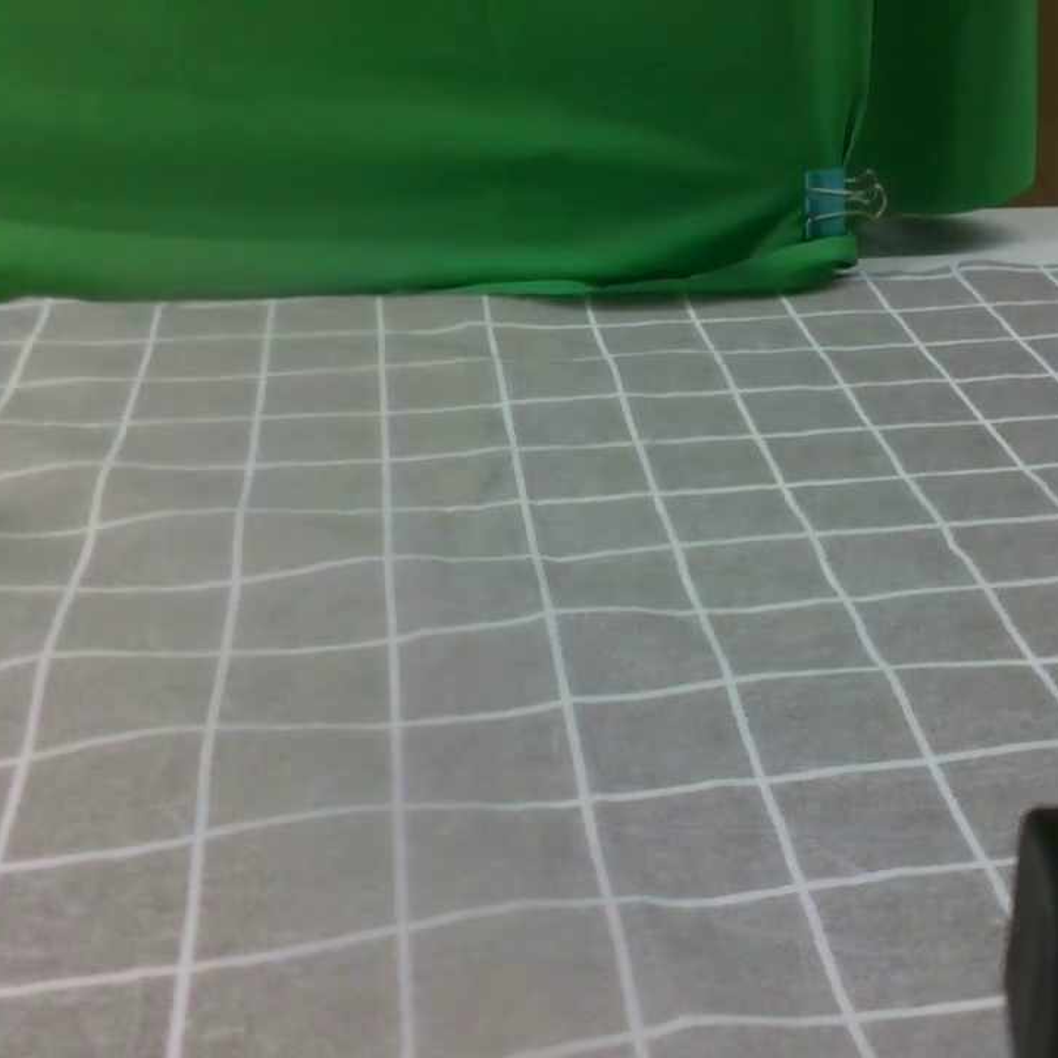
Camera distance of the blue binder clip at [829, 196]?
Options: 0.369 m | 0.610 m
0.610 m
